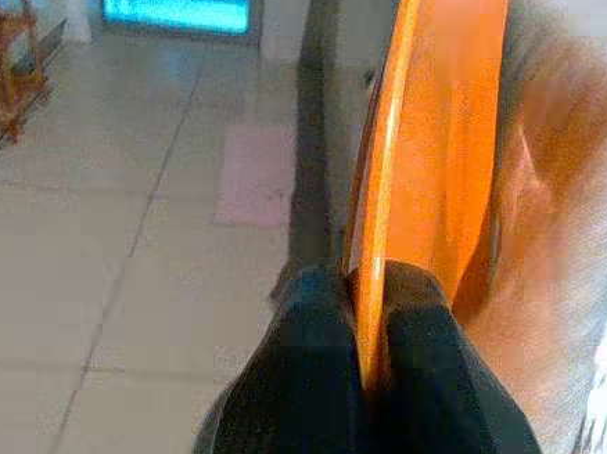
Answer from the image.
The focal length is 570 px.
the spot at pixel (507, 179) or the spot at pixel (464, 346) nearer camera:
the spot at pixel (464, 346)
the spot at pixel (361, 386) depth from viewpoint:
6.4 centimetres
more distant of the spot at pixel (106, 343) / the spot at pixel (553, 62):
the spot at pixel (106, 343)
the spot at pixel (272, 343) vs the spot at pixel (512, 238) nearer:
the spot at pixel (272, 343)
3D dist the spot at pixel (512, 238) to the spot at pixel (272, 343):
16.1 centimetres
